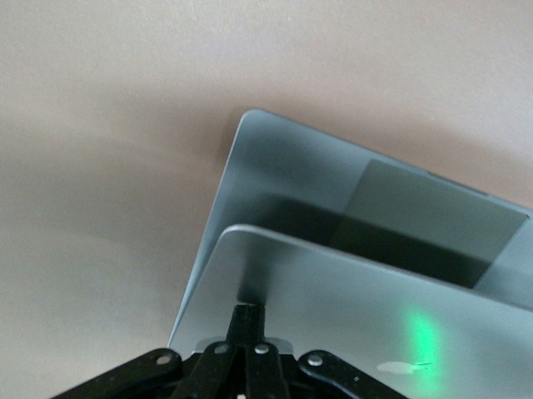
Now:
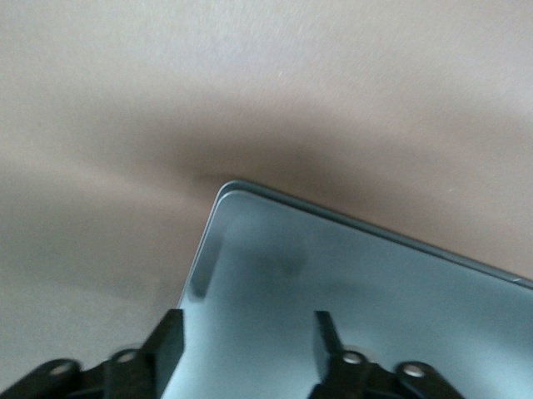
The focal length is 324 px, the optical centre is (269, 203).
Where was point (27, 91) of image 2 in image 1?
[88, 38]
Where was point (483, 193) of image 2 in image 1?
[458, 120]
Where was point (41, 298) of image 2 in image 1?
[97, 216]
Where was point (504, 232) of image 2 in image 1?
[477, 155]
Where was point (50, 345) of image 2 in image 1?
[104, 258]
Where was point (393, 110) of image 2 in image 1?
[381, 48]
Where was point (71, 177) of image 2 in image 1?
[122, 111]
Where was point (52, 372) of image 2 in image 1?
on the gripper
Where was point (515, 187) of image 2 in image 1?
[485, 114]
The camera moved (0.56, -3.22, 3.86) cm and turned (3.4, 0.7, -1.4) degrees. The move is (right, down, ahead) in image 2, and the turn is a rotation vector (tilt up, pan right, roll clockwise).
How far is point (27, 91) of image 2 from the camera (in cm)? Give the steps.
Same point in image 1: (88, 38)
Lens distortion: small
Without the rotation = (88, 38) rotated by (-3.4, -0.7, 1.4) degrees = (92, 56)
Shift in x = 92 − 27 = 65 px
Pixels from centre = 92 − 269 = -177 px
Depth = (focal length × move right − pixels from centre × move ahead) ÷ shift = (324 × 0.56 − (-177) × 3.86) ÷ 65 = (181.44 − (-683.22)) ÷ 65 = 864.66 ÷ 65 = 13.3 cm
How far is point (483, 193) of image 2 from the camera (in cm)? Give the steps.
Same point in image 1: (458, 120)
Lens distortion: small
Without the rotation = (458, 120) rotated by (-3.4, -0.7, 1.4) degrees = (452, 145)
Shift in y = 145 − 193 = -48 px
Pixels from centre = 145 − 203 = -58 px
Depth = (focal length × move down − pixels from centre × move ahead) ÷ shift = (324 × (-3.22) − (-58) × 3.86) ÷ (-48) = (-1043.28 − (-223.88)) ÷ (-48) = -819.4 ÷ (-48) = 17.1 cm
